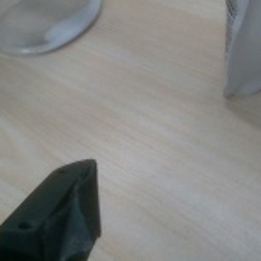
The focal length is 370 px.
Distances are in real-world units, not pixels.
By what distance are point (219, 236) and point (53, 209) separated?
3.32 inches

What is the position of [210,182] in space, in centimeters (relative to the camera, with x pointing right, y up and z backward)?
(3.4, -2.2, -15.2)

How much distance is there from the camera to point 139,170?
16.6 cm

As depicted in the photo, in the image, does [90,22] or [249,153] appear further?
[90,22]

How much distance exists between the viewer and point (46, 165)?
0.182 metres

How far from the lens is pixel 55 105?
20.6 centimetres

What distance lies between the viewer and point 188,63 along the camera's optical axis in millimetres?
199

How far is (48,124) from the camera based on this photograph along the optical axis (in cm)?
19.9

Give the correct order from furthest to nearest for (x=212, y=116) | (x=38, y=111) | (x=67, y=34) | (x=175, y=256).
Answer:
1. (x=67, y=34)
2. (x=38, y=111)
3. (x=212, y=116)
4. (x=175, y=256)

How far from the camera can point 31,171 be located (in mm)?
182

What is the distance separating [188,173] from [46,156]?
71 mm

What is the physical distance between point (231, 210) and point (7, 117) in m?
0.131

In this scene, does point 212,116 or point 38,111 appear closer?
point 212,116

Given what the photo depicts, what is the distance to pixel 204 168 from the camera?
0.516 ft

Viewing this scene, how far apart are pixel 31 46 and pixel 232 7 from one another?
126mm

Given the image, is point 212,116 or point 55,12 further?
point 55,12

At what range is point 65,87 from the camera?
0.213 meters

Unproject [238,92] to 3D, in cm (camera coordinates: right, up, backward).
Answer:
(5.2, 1.8, -17.3)

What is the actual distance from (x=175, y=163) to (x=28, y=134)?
0.081 meters

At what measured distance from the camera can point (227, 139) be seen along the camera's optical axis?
16.3cm

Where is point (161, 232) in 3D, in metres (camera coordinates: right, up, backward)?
(0.013, -0.041, -0.145)

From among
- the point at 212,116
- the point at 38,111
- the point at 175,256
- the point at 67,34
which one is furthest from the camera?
the point at 67,34

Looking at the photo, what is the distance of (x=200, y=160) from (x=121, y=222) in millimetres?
44
